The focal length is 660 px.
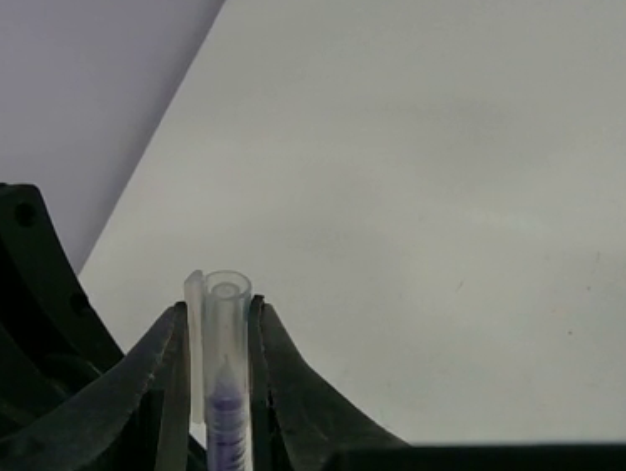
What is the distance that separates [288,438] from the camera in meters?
0.078

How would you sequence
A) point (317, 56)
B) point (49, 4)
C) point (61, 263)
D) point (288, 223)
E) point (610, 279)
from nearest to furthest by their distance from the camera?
1. point (61, 263)
2. point (610, 279)
3. point (288, 223)
4. point (317, 56)
5. point (49, 4)

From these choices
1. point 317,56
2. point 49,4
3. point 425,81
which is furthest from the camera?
point 49,4

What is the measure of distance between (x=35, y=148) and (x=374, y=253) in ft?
1.480

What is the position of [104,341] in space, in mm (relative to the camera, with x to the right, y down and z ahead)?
(-63, 32, 193)

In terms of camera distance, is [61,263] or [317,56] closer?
[61,263]

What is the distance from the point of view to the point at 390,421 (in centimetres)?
33.3

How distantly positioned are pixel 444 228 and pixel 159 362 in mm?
276

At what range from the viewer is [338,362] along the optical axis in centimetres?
37.4

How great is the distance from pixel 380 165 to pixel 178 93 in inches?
14.24

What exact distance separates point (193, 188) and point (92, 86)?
0.215 metres

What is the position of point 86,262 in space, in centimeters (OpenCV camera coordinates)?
(-26.0, 3.1, 73.6)

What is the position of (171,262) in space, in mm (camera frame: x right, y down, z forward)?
(-122, 23, 559)

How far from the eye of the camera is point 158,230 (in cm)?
60.3

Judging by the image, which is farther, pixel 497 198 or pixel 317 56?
pixel 317 56

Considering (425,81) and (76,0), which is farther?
(76,0)

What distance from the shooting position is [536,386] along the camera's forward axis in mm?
290

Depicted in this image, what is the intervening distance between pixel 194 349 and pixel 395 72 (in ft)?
1.123

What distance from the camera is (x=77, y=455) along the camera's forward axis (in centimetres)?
6.9

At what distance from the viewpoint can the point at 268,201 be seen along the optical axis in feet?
1.623

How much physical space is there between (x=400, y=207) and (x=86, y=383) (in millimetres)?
250

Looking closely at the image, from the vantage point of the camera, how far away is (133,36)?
722 mm

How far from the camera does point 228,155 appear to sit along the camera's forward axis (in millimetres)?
570
